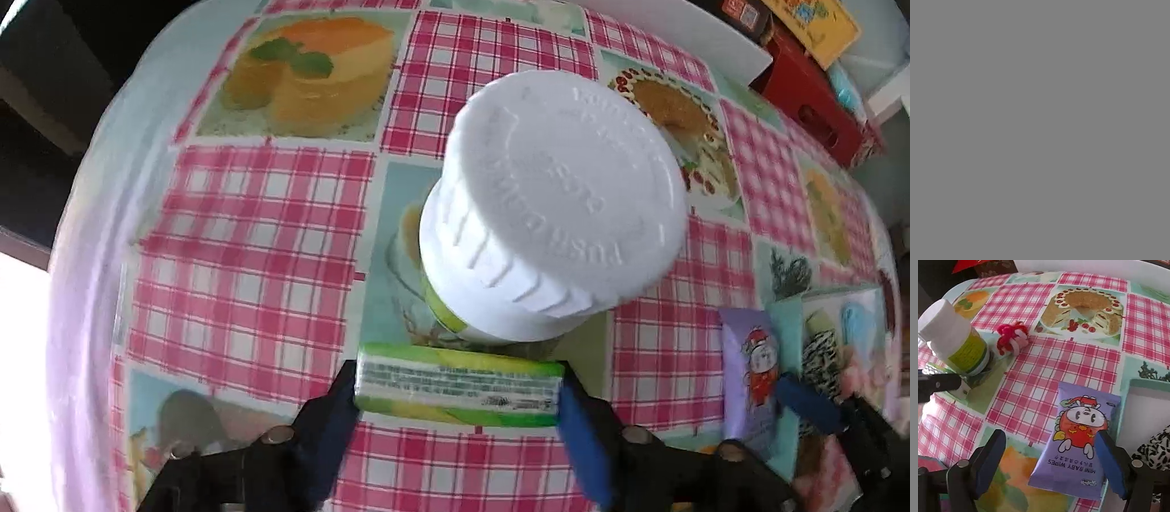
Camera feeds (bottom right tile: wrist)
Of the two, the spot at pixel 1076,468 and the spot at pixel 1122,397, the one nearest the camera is the spot at pixel 1076,468.
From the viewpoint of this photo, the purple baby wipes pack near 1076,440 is 12 centimeters away.
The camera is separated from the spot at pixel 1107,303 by 20 centimeters.
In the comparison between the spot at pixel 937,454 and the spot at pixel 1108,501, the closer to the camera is the spot at pixel 1108,501.
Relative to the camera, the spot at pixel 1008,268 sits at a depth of 45 centimeters.
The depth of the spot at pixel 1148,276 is 21 centimeters.
